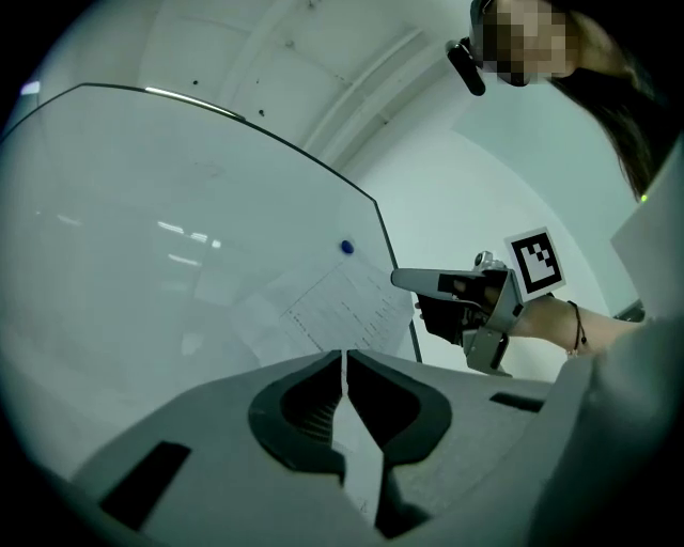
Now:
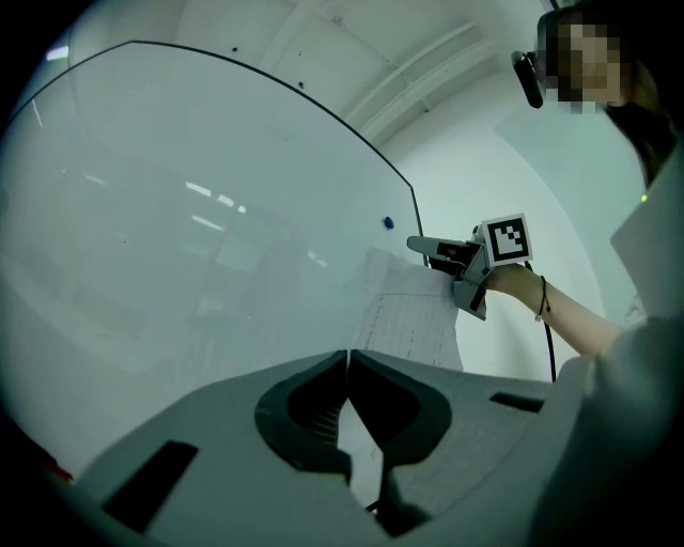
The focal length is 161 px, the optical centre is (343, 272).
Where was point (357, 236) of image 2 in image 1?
[305, 275]
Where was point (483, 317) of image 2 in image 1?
moved
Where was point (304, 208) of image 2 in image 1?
[231, 257]
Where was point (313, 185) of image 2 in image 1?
[245, 225]
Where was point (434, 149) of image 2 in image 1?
[395, 160]
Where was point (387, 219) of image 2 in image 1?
[344, 245]
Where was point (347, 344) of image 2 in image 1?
hidden
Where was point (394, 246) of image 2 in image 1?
[357, 274]
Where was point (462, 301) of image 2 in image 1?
moved
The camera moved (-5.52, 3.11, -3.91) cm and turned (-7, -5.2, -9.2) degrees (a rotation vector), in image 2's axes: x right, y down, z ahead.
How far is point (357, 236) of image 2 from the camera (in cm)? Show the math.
Same point in image 1: (305, 275)
Lens distortion: small
With the camera's turn undone = (305, 275) rotated by (7, 5.2, 9.2) degrees = (321, 251)
Parallax in x = 321 - 357 = -36 px
Pixels from centre = 321 - 343 = -22 px
Depth = (focal length * move right - pixels from centre * move ahead) / parallax = (161 * (-5.52) - (-22) * (-3.91)) / (-36) = (-888.72 - 86.02) / (-36) = -974.74 / (-36) = 27.1 cm
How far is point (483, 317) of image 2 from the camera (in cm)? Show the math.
Same point in image 1: it moved, so can't triangulate
Depth by eye ~ 21.0 cm
